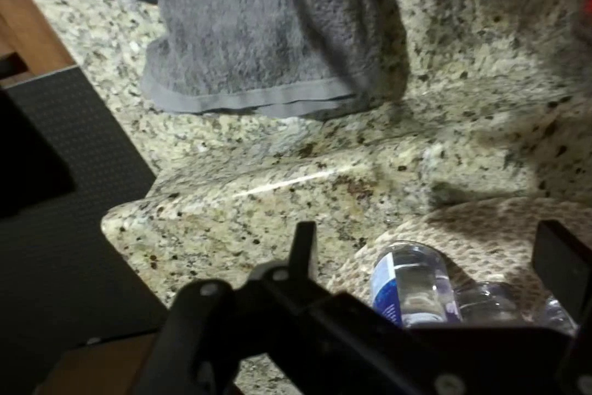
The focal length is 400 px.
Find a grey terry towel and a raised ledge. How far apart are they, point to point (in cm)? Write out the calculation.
Grey terry towel: pixel (263, 61), depth ≈ 30.3 cm
Raised ledge: pixel (351, 192), depth ≈ 35.0 cm
Gap in the image plane ≈ 11.8 cm
Depth gap = 35.0 - 30.3 = 4.7 cm
Straight-line distance = √(gap in the image plane² + depth gap²) = √(11.8² + 4.7²) = 12.7 cm
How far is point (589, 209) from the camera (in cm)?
36.3
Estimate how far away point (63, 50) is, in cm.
122.2
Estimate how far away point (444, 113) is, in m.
0.37
